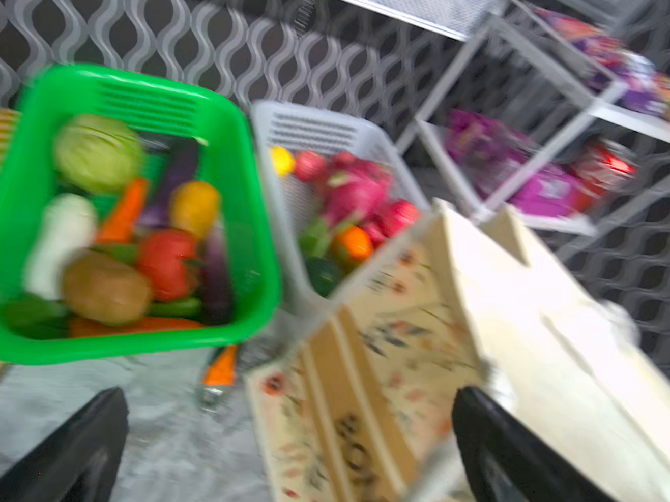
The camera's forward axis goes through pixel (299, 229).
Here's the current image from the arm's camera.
Express the cabbage's location in a fingertip-centered frame whose axes match the camera (x right, y down, z forward). Units: centimeters. Answer: (-22.4, -11.4, 30.4)
